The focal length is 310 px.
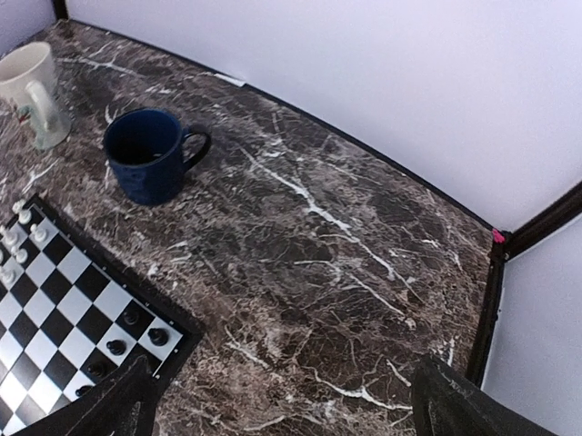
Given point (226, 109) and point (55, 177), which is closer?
point (55, 177)

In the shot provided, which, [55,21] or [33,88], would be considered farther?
[55,21]

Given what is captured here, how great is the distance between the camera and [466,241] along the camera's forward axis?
41.6 centimetres

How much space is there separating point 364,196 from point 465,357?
25.8cm

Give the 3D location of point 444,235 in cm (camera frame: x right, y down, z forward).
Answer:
(23.5, 2.5, 41.2)

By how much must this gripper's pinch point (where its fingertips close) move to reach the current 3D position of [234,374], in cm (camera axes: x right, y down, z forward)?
(-4.8, 10.2, 18.6)

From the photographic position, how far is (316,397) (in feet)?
0.92

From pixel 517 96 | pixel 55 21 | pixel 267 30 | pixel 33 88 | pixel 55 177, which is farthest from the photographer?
pixel 55 21

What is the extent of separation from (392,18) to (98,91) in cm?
47.2

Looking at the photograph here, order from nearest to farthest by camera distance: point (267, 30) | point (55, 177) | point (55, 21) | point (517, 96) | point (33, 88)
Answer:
point (33, 88), point (517, 96), point (55, 177), point (267, 30), point (55, 21)

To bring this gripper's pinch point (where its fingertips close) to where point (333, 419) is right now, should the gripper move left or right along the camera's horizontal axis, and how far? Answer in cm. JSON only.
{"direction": "right", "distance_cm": 5.1}

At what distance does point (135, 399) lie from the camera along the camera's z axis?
0.257 ft

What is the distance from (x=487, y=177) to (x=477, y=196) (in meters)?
0.04

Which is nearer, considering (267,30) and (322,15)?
(322,15)

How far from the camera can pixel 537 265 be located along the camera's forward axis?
1.218ft

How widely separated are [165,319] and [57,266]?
0.14 meters

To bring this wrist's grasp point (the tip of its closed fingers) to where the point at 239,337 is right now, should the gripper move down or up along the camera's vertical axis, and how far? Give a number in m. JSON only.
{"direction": "down", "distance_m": 0.069}

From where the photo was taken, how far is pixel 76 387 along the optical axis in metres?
0.22

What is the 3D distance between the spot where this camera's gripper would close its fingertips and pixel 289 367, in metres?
0.22

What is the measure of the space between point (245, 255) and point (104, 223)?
6.96 inches

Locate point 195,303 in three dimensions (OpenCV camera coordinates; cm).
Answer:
(-9.1, 8.9, 30.9)

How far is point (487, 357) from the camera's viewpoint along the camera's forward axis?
33.8 centimetres

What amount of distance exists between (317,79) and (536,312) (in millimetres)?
472

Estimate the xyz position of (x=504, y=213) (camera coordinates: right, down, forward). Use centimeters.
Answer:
(37.6, -0.8, 43.8)

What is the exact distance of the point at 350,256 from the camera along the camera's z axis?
369 mm

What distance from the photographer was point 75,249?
29.4cm

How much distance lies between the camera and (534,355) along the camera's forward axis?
26.5 cm
